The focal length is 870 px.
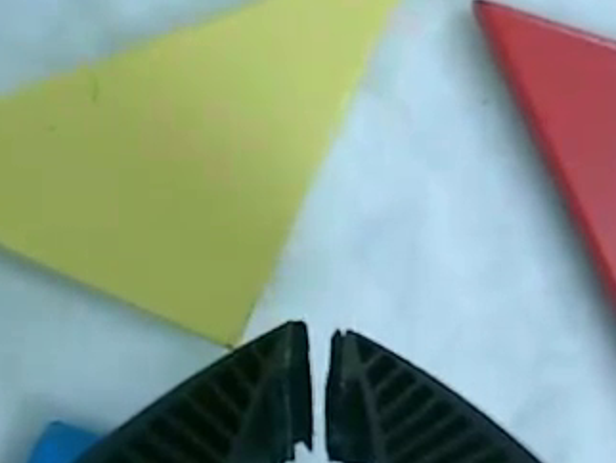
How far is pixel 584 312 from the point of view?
142 millimetres

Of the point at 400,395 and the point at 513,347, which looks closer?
the point at 400,395

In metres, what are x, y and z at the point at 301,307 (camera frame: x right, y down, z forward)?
(-0.001, 0.013, 0.146)

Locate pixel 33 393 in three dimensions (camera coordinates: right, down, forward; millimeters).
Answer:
(-48, 28, 154)

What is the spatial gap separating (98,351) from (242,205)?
0.124 ft

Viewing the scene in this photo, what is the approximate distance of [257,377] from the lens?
119mm

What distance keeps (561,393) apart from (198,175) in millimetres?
70

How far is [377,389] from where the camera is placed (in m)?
0.11

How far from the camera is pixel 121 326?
5.87 inches

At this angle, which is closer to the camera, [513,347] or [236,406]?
[236,406]

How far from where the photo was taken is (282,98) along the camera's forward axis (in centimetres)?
13.4

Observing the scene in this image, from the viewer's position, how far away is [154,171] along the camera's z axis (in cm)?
13.8

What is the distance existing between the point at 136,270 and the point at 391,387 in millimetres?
51

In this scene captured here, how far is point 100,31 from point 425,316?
7.0 centimetres

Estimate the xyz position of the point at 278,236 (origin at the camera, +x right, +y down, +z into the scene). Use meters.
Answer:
(-0.005, 0.001, 0.138)

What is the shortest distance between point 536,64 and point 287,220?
0.147ft

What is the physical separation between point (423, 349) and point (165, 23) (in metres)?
0.07

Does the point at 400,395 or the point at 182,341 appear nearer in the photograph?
the point at 400,395

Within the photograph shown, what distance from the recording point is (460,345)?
0.14 metres

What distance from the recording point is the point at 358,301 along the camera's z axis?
0.474 feet

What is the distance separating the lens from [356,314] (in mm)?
145
